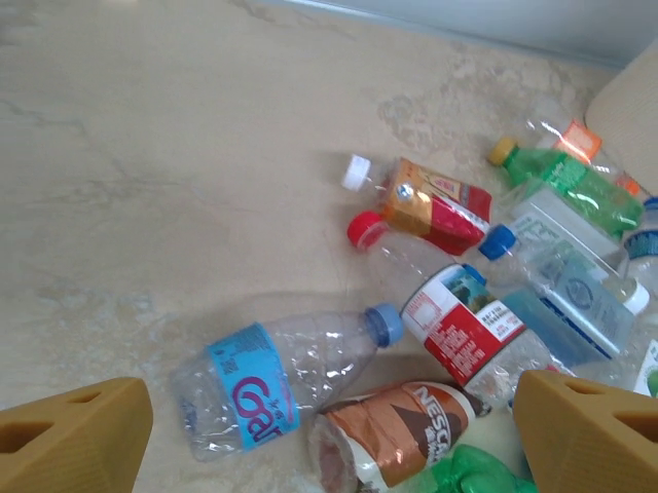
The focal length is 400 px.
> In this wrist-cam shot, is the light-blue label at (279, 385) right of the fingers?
Nope.
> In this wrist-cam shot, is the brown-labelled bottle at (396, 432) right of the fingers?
Yep.
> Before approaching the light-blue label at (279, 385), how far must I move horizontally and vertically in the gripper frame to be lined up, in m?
To line the gripper up with the light-blue label at (279, 385) in its own frame, it should move 0.029 meters to the left and 0.112 meters down.
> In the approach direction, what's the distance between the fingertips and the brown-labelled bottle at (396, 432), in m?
For the fingertips to be even with the brown-labelled bottle at (396, 432), the arm must advance 0.097 meters.
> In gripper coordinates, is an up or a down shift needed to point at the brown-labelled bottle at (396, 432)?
For pointing at the brown-labelled bottle at (396, 432), the required vertical shift in the gripper's frame is down.
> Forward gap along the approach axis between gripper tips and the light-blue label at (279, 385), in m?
The approach-axis offset between the TCP and the light-blue label at (279, 385) is 0.111 meters.
